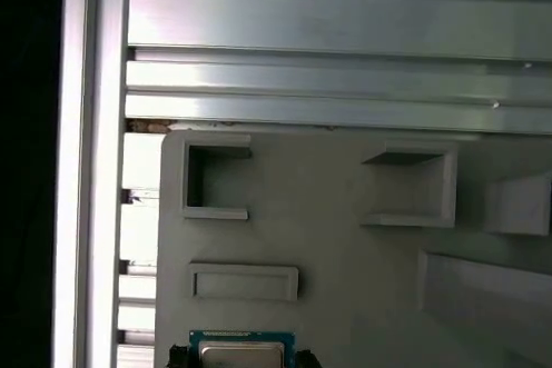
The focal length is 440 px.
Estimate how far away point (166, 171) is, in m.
0.241
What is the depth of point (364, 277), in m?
0.237
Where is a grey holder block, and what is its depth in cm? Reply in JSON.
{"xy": [415, 172], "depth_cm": 23.0}
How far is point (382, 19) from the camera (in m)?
0.240
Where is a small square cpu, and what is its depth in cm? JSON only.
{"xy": [246, 367], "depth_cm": 15.4}
